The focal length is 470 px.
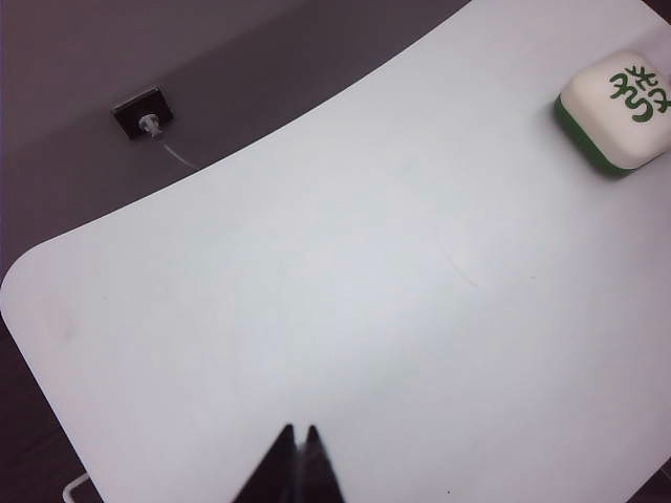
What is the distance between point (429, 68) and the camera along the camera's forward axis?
500mm

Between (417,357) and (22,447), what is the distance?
3.159 feet

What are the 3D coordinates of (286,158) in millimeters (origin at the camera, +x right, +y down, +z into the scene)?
(-56, -91, 458)

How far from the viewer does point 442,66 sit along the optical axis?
1.647ft

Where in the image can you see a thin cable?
(178, 156)

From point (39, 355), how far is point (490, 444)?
373 millimetres

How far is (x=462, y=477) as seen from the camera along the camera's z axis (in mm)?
375

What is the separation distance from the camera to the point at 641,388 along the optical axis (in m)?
0.40

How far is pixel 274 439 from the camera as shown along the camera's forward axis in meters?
0.38

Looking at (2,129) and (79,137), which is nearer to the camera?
(2,129)

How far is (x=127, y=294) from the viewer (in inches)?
16.12

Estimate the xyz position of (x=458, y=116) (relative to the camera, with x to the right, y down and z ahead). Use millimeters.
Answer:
(116, -138, 484)

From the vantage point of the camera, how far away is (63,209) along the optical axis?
0.87m

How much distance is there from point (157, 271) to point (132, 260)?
0.081 ft

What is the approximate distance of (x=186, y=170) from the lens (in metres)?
0.98

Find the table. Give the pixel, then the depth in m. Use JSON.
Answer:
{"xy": [345, 294], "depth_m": 0.420}

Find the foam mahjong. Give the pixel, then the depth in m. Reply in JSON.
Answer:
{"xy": [619, 111], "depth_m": 0.427}

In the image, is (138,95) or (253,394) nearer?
(253,394)

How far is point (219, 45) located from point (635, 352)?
0.73 meters

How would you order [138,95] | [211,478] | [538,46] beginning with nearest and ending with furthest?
[211,478]
[538,46]
[138,95]
